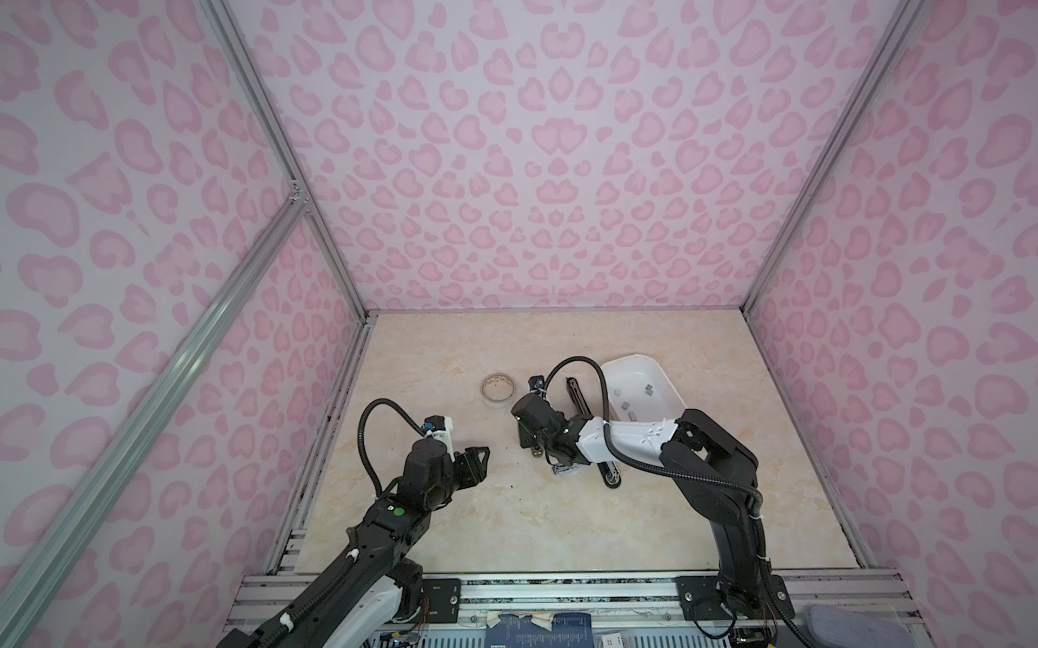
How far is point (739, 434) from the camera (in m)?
0.969
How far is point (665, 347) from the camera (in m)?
1.147
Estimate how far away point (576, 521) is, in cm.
84.4
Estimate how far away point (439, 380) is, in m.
1.078
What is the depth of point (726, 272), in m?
1.167
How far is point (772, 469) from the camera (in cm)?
90.7
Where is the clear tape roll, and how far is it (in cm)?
(497, 387), 105.6 cm
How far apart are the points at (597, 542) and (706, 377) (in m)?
0.521
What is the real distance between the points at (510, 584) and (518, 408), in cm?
34.6
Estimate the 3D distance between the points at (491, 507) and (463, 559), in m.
0.113
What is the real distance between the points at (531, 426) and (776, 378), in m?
0.782
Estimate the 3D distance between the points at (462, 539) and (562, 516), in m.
0.211
